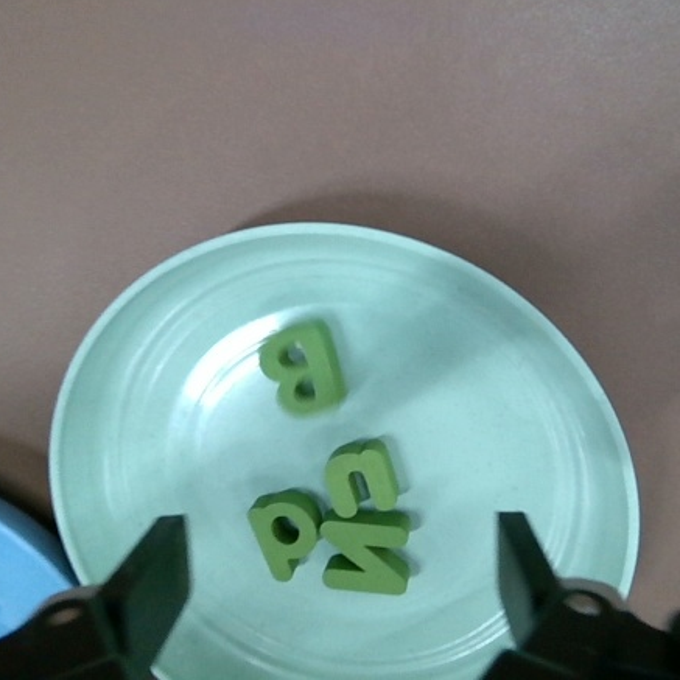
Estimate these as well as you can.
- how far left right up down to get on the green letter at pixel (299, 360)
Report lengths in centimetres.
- Left by 1.8 cm and up by 3.7 cm
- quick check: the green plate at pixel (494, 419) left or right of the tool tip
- Right
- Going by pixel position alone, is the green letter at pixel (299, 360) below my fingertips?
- Nope
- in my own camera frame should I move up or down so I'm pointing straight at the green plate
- Up
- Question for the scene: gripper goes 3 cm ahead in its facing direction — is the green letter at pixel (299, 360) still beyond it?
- Yep
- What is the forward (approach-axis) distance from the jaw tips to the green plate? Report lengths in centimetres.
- About 4.1 cm
